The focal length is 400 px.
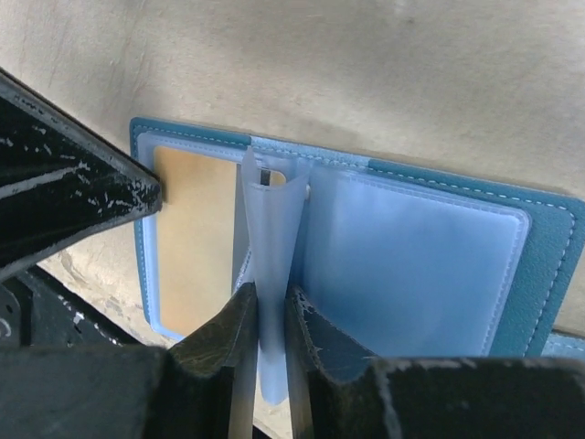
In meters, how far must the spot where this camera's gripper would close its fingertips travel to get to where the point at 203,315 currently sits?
0.05

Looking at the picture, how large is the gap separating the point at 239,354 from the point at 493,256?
0.08 meters

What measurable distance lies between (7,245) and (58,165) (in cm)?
2.7

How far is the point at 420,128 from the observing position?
4.62 inches

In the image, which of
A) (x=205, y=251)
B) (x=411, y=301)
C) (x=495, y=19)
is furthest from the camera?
(x=205, y=251)

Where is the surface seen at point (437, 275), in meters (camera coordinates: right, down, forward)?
(0.043, 0.017, 0.121)

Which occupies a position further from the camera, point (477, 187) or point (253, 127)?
point (253, 127)

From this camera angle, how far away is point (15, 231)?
0.11 meters

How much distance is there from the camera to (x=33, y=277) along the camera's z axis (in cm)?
23.3

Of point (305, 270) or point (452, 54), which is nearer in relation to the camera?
point (452, 54)

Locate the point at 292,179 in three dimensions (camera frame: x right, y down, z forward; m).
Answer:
(0.000, -0.013, 0.129)

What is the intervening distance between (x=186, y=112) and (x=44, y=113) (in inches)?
2.23

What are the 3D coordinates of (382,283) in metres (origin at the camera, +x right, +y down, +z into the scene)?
(0.029, 0.021, 0.130)

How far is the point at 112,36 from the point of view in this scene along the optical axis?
0.15 metres

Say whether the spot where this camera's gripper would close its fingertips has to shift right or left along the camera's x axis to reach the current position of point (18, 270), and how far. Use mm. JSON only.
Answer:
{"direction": "left", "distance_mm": 70}

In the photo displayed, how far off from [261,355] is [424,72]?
0.11 metres

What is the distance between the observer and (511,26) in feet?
0.33

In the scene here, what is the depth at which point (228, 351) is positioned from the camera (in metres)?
0.08

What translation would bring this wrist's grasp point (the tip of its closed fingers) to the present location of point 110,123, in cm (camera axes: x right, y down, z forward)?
(-7.1, -7.0, 2.1)

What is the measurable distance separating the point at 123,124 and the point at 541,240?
157 millimetres

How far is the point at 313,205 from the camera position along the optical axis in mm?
134

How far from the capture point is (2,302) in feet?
0.78

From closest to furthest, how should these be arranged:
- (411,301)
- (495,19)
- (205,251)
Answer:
1. (495,19)
2. (411,301)
3. (205,251)

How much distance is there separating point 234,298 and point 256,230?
2.5 centimetres

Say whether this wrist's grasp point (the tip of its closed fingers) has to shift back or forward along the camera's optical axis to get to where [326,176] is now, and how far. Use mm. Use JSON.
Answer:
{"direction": "back", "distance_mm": 18}

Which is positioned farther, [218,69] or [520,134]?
[218,69]

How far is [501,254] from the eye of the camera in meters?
0.11
